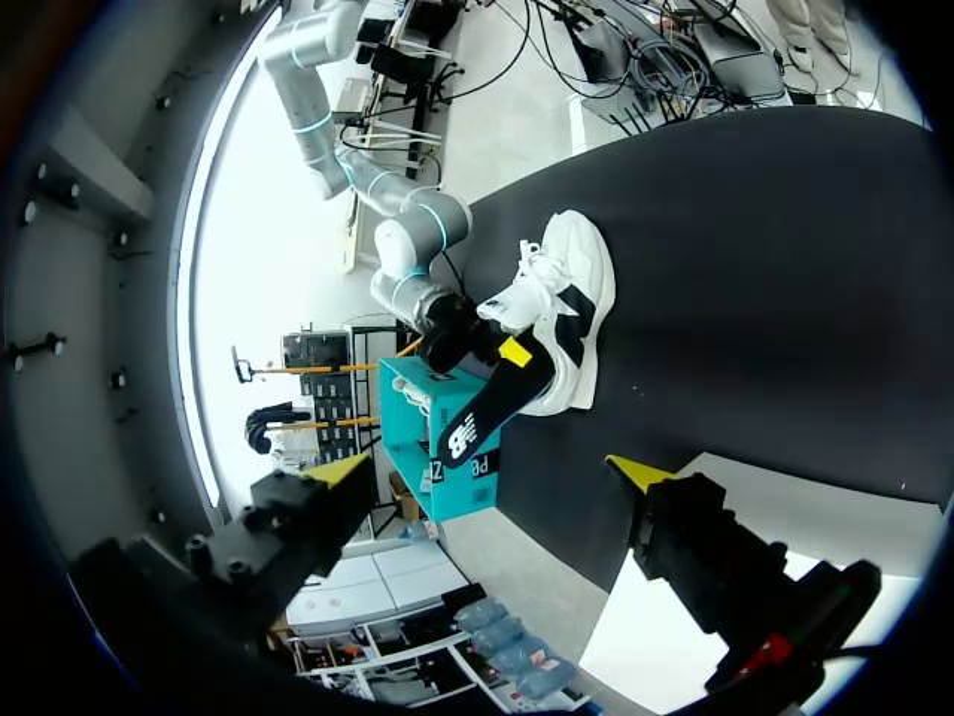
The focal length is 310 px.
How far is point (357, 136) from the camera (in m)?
2.60
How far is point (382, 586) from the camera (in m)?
2.31
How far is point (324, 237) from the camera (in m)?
2.81
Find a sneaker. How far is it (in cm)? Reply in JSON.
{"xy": [561, 294], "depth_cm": 38.8}
